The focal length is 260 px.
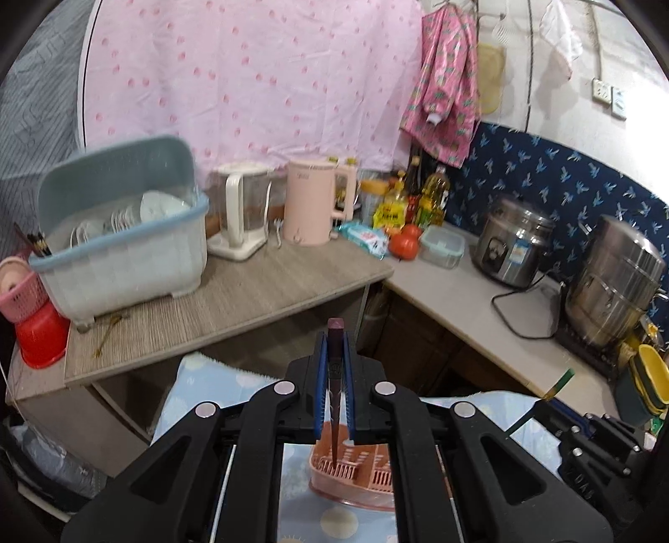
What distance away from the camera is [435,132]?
2.959 feet

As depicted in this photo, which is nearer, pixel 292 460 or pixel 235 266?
pixel 292 460

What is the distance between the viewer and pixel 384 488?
168mm

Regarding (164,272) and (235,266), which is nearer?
(164,272)

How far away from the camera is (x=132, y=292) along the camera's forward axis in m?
0.375

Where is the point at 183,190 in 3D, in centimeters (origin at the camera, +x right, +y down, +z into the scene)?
(-34.6, -18.6, 49.4)

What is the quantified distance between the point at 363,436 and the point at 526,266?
82.4 centimetres

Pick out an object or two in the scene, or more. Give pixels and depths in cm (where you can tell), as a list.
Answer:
- dark purple chopstick (335, 376)
- blue dish rack (121, 234): 30.6 cm
- small brass fork (111, 325)
- wooden table (234, 300): 48.9 cm
- pink utensil basket (356, 472)
- pink kettle (312, 202): 66.5 cm

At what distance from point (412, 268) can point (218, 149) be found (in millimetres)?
637

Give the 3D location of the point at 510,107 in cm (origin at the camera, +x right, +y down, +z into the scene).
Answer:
(75.6, -70.9, 74.3)

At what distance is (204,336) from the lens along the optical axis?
1.307 ft

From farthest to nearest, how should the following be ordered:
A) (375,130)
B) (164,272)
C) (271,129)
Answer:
(375,130), (271,129), (164,272)

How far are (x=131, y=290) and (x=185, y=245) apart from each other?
0.474 ft

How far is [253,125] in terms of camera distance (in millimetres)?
609

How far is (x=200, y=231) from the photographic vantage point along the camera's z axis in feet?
1.430

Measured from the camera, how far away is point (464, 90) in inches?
28.75

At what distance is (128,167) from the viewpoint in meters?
0.405

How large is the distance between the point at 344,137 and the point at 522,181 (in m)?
0.707
